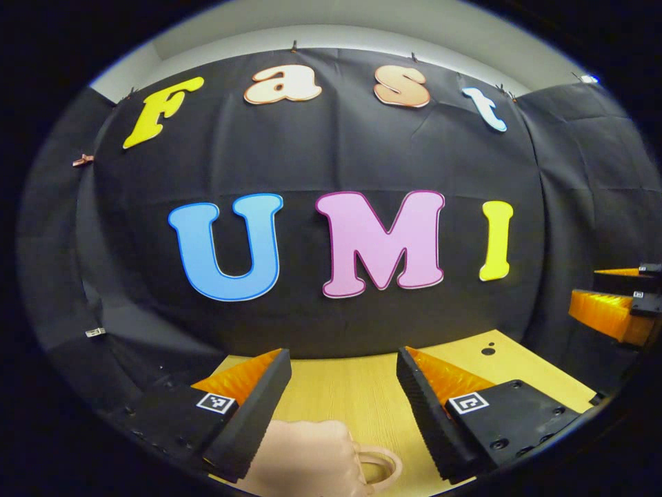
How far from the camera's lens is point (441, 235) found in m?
0.591

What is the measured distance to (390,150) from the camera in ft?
1.844

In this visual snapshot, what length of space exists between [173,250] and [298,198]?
1.454 feet

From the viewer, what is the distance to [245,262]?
587 mm

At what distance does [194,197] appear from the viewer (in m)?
0.559

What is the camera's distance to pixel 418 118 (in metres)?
0.556

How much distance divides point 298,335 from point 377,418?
0.372 metres

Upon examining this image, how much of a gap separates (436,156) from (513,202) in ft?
1.178

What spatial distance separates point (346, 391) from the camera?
516 millimetres

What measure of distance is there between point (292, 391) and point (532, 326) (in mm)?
1021

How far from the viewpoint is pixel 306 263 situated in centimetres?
59.7

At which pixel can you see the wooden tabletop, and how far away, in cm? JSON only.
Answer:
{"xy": [345, 400], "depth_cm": 47.4}

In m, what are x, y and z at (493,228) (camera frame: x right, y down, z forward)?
(0.532, -0.081, 0.592)

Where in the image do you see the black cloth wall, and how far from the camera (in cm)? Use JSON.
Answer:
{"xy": [332, 152], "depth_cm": 55.7}

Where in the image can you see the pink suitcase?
(307,459)

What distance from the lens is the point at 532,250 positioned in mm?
595

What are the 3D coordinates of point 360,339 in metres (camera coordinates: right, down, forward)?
(0.089, 0.321, 0.641)
